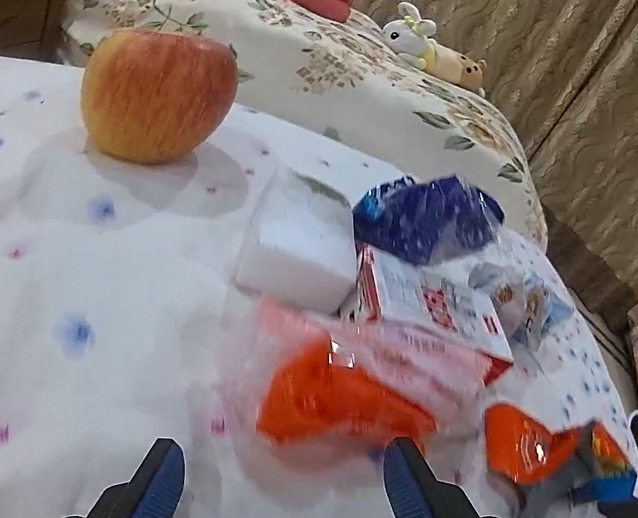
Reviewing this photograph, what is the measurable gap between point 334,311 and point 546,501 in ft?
0.479

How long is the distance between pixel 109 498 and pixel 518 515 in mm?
175

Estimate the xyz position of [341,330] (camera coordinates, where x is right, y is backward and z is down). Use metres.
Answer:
(0.007, -0.139, 0.023)

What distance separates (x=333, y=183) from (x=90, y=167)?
16.8 cm

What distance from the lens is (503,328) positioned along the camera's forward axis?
0.247 metres

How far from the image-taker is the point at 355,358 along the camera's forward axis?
0.430 feet

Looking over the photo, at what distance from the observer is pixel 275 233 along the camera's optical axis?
0.602ft

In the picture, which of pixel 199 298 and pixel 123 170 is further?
pixel 123 170

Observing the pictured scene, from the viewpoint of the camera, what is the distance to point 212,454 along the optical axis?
0.124 meters

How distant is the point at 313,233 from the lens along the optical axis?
197 mm

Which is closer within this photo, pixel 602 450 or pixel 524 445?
pixel 602 450

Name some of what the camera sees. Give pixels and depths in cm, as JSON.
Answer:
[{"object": "motion-blurred orange packet", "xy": [336, 398], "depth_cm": 12.3}]

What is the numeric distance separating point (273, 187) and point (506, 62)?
1.929m

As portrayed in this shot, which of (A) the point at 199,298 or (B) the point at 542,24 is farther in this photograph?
(B) the point at 542,24

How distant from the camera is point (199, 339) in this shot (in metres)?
0.157

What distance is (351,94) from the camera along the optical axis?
879 mm

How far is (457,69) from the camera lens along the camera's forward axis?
4.009ft

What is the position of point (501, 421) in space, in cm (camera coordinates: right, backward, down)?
(9.2, -18.7, 7.6)
